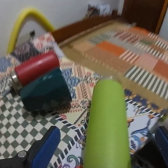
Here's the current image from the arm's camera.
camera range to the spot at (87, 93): 28 centimetres
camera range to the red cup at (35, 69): 27 centimetres
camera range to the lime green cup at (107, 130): 15 centimetres
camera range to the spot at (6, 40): 98 centimetres
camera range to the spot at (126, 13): 232 centimetres
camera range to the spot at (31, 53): 59 centimetres
